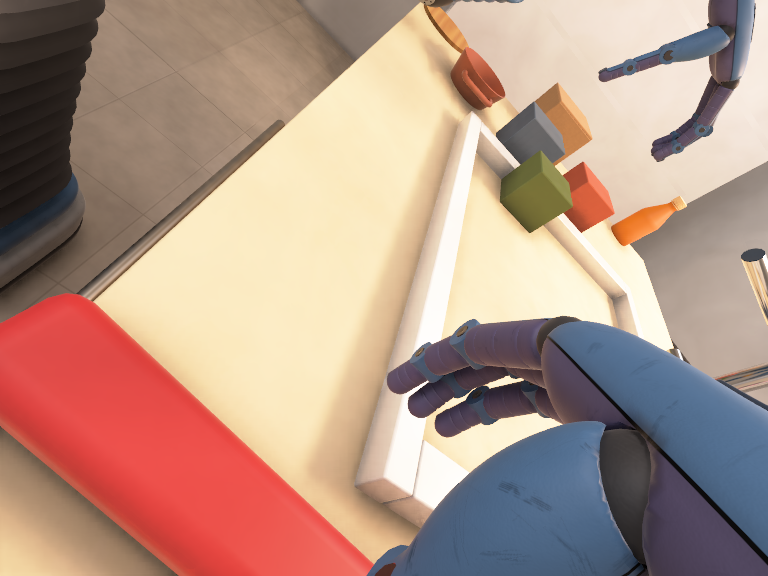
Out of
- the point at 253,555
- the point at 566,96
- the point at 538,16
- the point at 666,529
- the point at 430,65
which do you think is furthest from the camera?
the point at 538,16

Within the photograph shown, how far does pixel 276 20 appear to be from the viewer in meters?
2.318

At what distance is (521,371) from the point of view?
174mm

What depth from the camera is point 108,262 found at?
3.712 ft

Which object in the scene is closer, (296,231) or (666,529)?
(666,529)

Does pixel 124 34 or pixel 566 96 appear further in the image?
pixel 124 34

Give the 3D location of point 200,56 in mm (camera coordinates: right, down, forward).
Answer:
(-761, -960, 1763)

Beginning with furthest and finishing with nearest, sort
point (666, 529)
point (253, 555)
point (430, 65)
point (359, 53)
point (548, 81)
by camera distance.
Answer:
point (359, 53) > point (548, 81) > point (430, 65) > point (253, 555) > point (666, 529)

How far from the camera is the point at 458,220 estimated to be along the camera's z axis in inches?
19.06

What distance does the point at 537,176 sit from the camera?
64.4cm

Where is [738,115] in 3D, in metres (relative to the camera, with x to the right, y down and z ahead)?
(1.557, -0.758, 1.868)

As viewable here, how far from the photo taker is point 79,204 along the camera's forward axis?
1.017 m

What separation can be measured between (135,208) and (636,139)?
2138mm

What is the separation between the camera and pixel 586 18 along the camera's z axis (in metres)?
1.773

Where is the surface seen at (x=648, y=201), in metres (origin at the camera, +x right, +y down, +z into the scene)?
(1.371, -0.448, 2.203)

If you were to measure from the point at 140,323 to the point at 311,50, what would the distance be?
2602 mm

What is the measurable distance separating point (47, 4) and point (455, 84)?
625 mm

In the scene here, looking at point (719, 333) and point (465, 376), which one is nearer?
point (465, 376)

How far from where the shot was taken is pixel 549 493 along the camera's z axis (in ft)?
0.246

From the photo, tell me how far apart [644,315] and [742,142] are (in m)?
1.589

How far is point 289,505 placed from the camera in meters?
0.204

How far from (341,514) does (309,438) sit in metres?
0.049

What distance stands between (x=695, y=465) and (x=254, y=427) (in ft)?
0.742
